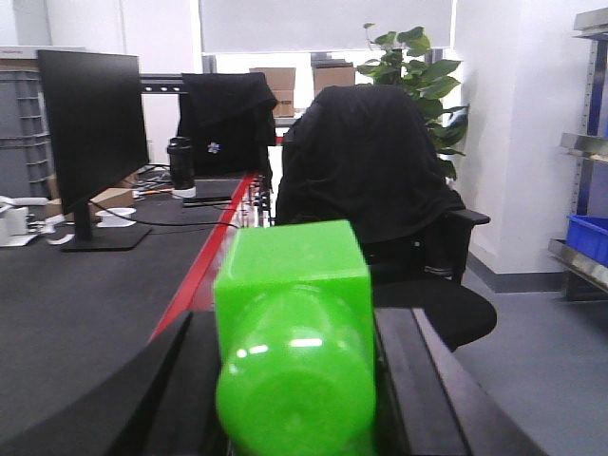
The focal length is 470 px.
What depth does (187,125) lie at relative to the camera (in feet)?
6.371

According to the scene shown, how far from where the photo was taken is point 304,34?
119.88 inches

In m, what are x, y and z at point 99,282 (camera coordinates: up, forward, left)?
(-0.155, 0.954, 0.391)

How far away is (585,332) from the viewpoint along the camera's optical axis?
2.122 meters

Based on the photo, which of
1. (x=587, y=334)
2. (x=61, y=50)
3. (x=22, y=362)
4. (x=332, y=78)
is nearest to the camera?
(x=22, y=362)

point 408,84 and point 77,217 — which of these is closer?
point 77,217

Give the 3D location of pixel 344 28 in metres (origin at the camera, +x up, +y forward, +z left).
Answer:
(1.147, 3.041, -0.329)

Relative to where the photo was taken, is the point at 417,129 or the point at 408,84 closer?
the point at 417,129

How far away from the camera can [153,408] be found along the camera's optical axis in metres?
0.079

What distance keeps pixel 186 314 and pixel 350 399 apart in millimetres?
44

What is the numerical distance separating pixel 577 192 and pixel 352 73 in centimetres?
132.4

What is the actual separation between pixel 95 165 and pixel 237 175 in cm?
94.8

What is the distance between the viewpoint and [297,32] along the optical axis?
9.977 ft

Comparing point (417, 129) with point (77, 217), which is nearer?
point (77, 217)

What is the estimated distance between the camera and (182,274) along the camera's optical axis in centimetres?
98.8

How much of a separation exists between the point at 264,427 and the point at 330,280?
0.028 m

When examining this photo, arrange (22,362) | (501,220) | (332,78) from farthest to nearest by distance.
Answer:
(332,78), (501,220), (22,362)

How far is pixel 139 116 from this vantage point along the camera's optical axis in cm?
138.3

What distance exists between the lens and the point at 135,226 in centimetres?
131.0

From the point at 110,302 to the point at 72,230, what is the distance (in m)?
0.518

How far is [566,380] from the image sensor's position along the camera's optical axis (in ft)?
5.902

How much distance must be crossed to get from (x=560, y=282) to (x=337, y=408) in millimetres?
2800

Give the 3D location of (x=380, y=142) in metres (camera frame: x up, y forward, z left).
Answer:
(0.236, 1.731, -0.321)
